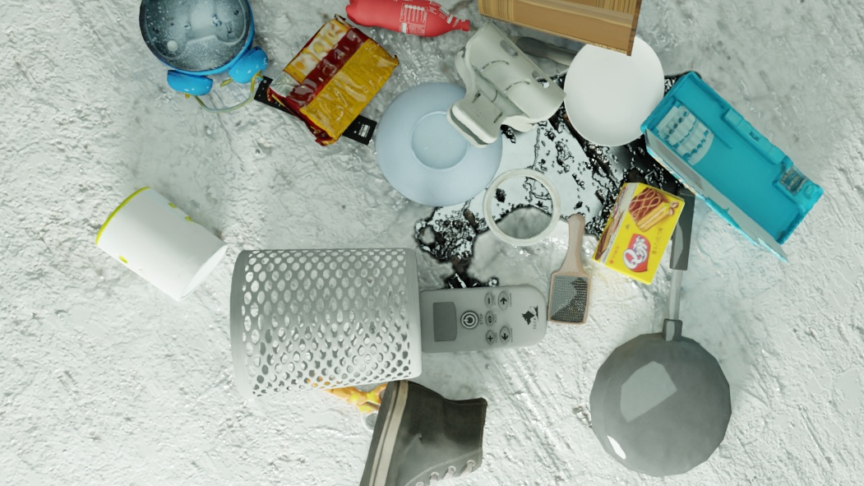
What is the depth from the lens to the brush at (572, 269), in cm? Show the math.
Opposite edges: (575, 213), (567, 324)
Real size across the line of sight ≈ 13.4 cm
Size in pixels = √((575 - 567)² + (324 - 213)²) = 111 px
Focal length ≈ 750 px
Distance from the camera = focal length × real size / size in pixels = 750 × 13.4 / 111 = 90.5 cm
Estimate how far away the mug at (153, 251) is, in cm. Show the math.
Opposite edges: (112, 211), (204, 280)
Real size across the line of sight ≈ 12.6 cm
Size in pixels = √((204 - 112)² + (280 - 211)²) = 115 px
Distance from the camera = focal length × real size / size in pixels = 750 × 12.6 / 115 = 82.2 cm
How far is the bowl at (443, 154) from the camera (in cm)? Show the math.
Opposite edges: (374, 144), (502, 144)
Real size across the line of sight ≈ 14.6 cm
Size in pixels = 502 - 374 = 128 px
Distance from the camera = focal length × real size / size in pixels = 750 × 14.6 / 128 = 85.5 cm
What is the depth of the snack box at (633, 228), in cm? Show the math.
Opposite edges: (657, 188), (620, 273)
Real size across the line of sight ≈ 10.9 cm
Size in pixels = √((657 - 620)² + (273 - 188)²) = 93 px
Distance from the camera = focal length × real size / size in pixels = 750 × 10.9 / 93 = 87.9 cm
